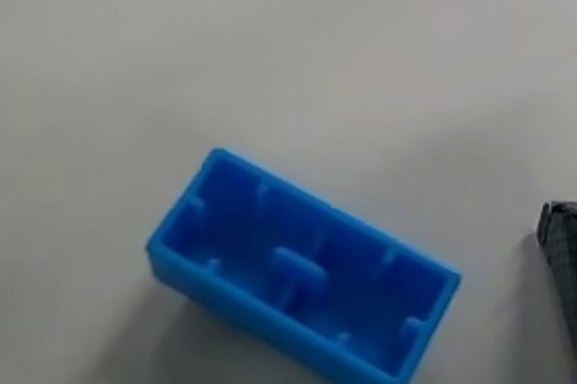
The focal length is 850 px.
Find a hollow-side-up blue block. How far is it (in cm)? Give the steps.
Pixel: (337, 292)
Edges: (177, 205), (426, 345)
Size in the image = √((426 - 177)² + (345 - 205)²) = 286 px
True size ≈ 3.1 cm
Depth = focal length × true size / size in the image = 850 × 3.1 / 286 = 9.2 cm
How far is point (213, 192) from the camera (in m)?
0.098
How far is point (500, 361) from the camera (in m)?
0.100
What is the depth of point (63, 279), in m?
0.106
